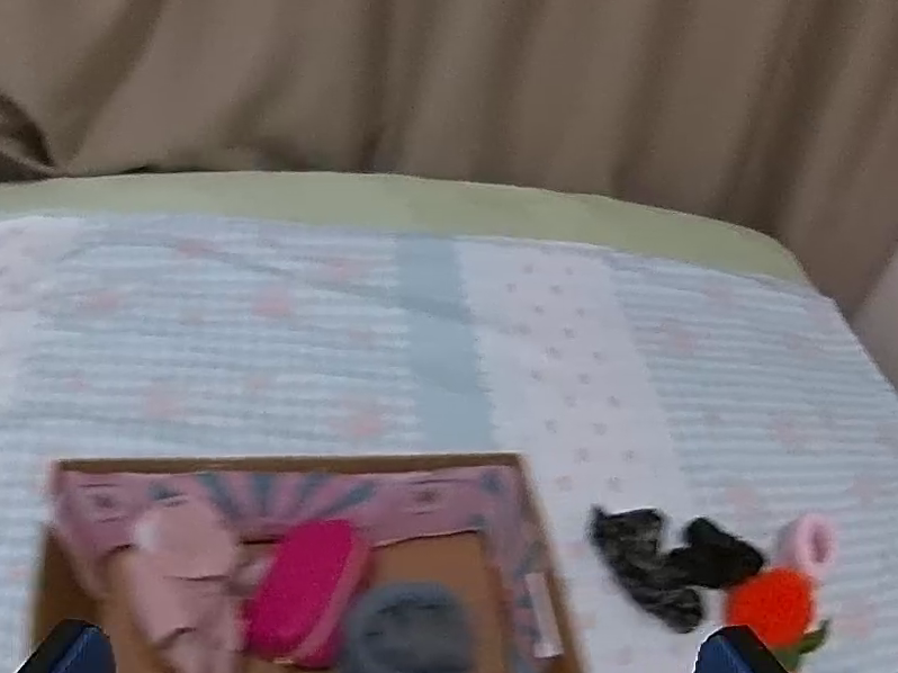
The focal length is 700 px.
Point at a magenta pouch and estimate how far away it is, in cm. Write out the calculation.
Position in the image: (306, 591)
Edges: (265, 574), (347, 607)
Span in the image = √((347 − 265)² + (607 − 574)²) = 88 px
Actual span ≈ 5.3 cm
Distance from the camera = focal length × actual span ÷ span in the image = 700 × 5.3 ÷ 88 = 42.2 cm
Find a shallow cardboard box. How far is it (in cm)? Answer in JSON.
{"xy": [526, 518], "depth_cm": 42.2}
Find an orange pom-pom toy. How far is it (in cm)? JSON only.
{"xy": [772, 600], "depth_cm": 42.9}
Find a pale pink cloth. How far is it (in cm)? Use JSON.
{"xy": [188, 597], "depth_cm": 37.4}
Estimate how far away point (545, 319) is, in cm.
61.9
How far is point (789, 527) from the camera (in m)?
0.491
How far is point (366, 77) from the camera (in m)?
0.723
